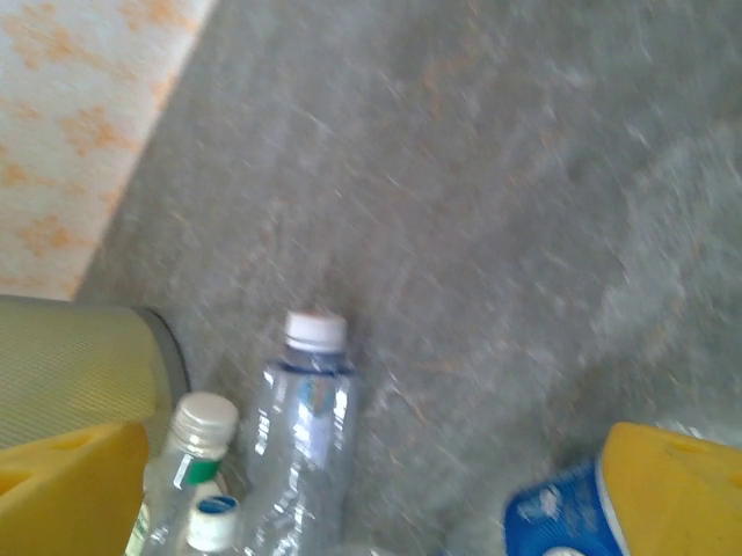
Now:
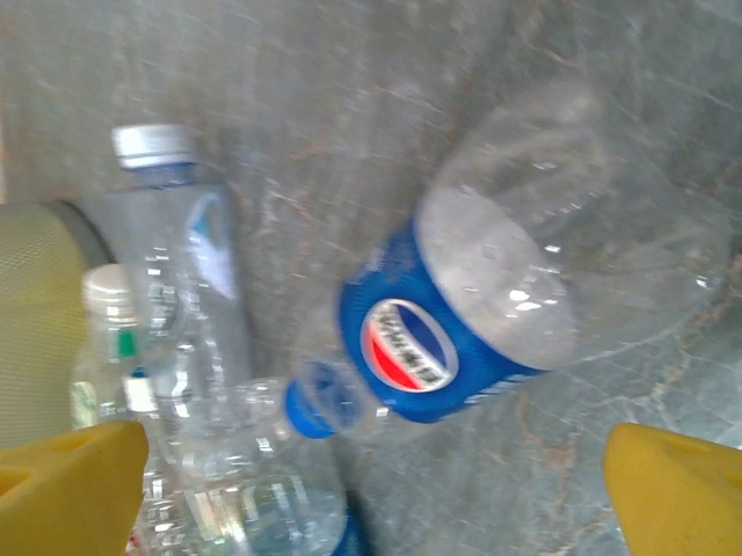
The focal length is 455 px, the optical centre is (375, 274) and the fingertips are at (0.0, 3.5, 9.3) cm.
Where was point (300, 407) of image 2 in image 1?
out of view
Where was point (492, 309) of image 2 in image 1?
out of view
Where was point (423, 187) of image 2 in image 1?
[542, 435]
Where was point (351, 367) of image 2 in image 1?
out of view
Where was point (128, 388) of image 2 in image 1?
[191, 522]
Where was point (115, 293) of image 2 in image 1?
[203, 424]
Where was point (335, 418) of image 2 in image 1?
out of view
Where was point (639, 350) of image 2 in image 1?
out of view
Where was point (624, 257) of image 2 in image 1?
out of view
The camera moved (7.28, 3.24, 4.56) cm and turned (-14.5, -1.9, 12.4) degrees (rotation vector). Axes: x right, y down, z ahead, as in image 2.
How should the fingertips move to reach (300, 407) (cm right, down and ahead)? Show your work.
Same point in image 1: out of view, so can't triangulate
Depth by eye ≈ 17.3 cm
Right of the camera = (x - centre x) × depth / focal length = (300 - 375) × 17.3 / 455 = -2.9 cm
Down from the camera = (y - centre y) × depth / focal length = (407 - 274) × 17.3 / 455 = 5.1 cm
From the fingertips = (right, down, depth) - fingertips = (-2.9, 5.1, 17.3) - (0.0, 3.5, 9.3) = (-2.9, 1.6, 8.0) cm
If I closed now, would that point be between the fingertips? no
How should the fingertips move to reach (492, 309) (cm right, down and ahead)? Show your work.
Same point in image 1: out of view, so can't triangulate
Depth by eye ≈ 9.9 cm
Right of the camera = (x - centre x) × depth / focal length = (492 - 375) × 9.9 / 455 = 2.5 cm
Down from the camera = (y - centre y) × depth / focal length = (309 - 274) × 9.9 / 455 = 0.8 cm
From the fingertips = (right, down, depth) - fingertips = (2.5, 0.8, 9.9) - (0.0, 3.5, 9.3) = (2.5, -2.7, 0.6) cm
If I closed now, would that point be between the fingertips? no
